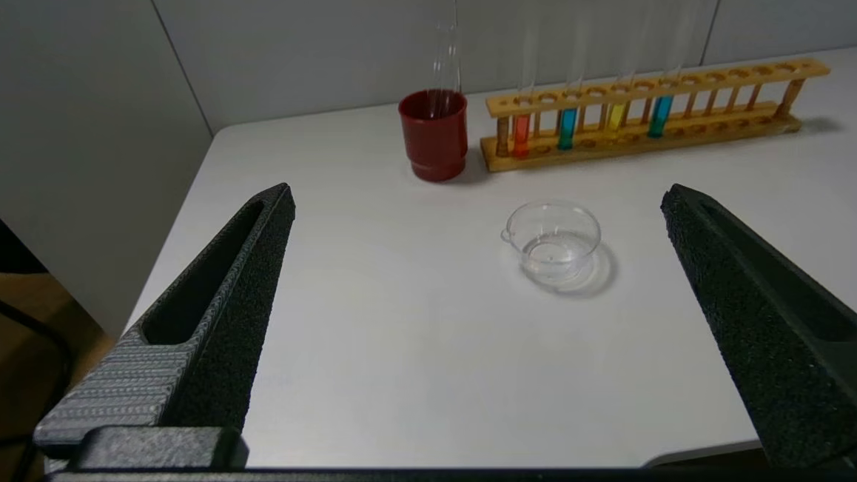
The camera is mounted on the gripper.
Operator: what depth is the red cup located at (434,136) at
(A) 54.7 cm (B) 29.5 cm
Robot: (A) 54.7 cm
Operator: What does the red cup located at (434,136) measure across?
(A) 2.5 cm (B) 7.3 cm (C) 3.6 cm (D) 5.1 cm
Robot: (B) 7.3 cm
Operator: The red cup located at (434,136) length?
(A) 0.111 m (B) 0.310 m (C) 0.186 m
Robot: (A) 0.111 m
